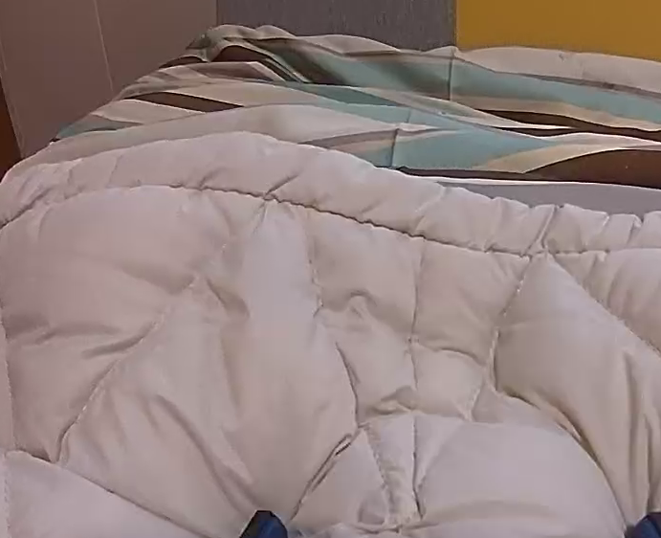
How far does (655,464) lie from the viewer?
0.330 feet

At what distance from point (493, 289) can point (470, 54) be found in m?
0.689

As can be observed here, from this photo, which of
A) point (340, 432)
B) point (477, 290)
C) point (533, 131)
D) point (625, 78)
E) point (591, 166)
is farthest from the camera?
point (625, 78)

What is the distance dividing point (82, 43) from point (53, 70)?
14.0cm

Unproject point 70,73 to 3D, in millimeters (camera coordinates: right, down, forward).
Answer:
(-720, -549, 1443)

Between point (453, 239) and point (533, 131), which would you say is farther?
point (533, 131)

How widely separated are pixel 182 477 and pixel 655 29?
2.759 feet

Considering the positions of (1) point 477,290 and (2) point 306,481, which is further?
(1) point 477,290

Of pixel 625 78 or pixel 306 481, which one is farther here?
pixel 625 78

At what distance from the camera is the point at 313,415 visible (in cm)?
11.8

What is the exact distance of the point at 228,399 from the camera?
0.392ft

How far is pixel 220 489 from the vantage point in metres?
0.109

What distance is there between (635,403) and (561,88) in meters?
0.684

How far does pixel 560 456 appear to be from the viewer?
10.3 cm

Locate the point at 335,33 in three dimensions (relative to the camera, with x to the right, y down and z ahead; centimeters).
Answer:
(-0.7, -35.1, 83.9)

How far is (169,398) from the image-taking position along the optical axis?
117 mm

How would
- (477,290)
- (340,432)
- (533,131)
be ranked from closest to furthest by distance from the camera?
(340,432), (477,290), (533,131)

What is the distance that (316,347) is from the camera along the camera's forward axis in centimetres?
12.8

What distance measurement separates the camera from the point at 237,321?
0.130 meters

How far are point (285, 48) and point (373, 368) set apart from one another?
2.481 feet

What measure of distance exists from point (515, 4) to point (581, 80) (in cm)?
15.0

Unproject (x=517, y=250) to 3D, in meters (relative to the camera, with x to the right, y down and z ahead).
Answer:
(0.049, -0.006, 0.152)

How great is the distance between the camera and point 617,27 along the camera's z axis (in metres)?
0.710
